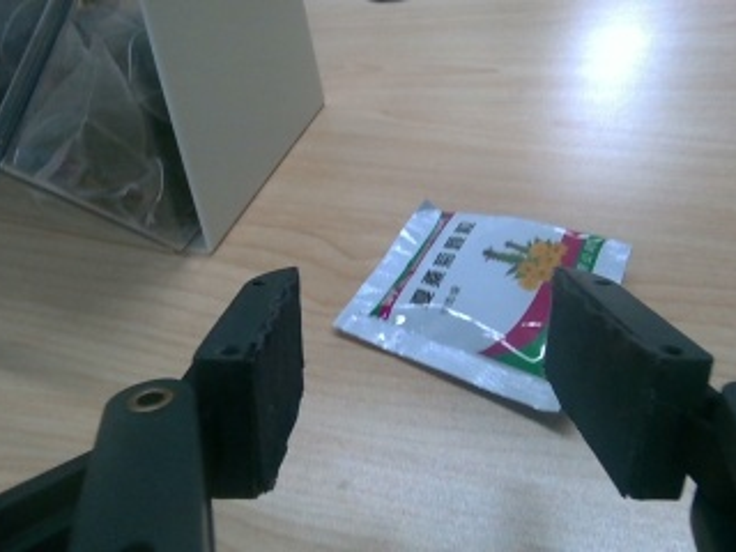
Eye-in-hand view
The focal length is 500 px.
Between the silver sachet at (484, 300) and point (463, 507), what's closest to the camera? Point (463, 507) is nearer the lens.
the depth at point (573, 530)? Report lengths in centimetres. Looks like 13 centimetres.
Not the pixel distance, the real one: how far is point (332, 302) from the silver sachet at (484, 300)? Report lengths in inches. I get 2 inches.
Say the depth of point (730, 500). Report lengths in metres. Looks like 0.06 metres.
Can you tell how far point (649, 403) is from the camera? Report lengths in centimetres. Close to 7 centimetres.
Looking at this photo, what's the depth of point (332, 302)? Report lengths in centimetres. Its depth is about 19 centimetres.
